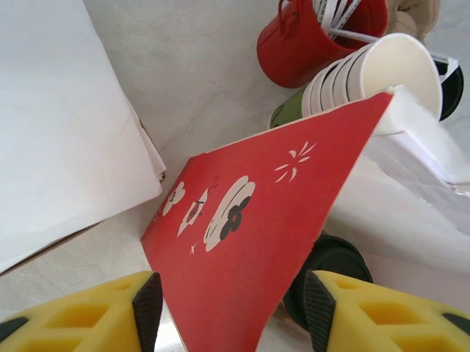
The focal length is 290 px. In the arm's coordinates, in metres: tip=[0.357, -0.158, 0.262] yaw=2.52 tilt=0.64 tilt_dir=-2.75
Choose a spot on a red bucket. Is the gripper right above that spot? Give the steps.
Red bucket: pixel (308, 45)
Spot straight below the gripper: (233, 285)
Gap right in the picture ≈ 0.140 m
Gap up in the picture ≈ 0.182 m
Picture right, in the arm's axes = (cos(yaw), sin(yaw)) = (cos(2.52), sin(2.52)) = (-0.813, 0.582)
Picture up, in the arm's axes = (-sin(yaw), cos(yaw)) = (-0.582, -0.813)
Move = gap right × picture right + gap up × picture up = 0.140 × (-0.813, 0.582) + 0.182 × (-0.582, -0.813) = (-0.220, -0.066) m
Goal = tip + move = (0.357, -0.158) + (-0.220, -0.066) = (0.137, -0.224) m
Distance to move = √((-0.220)² + (-0.066)²) = 0.230 m
Lined up (within 0.02 m)? 0.230 ≥ 0.02, so no
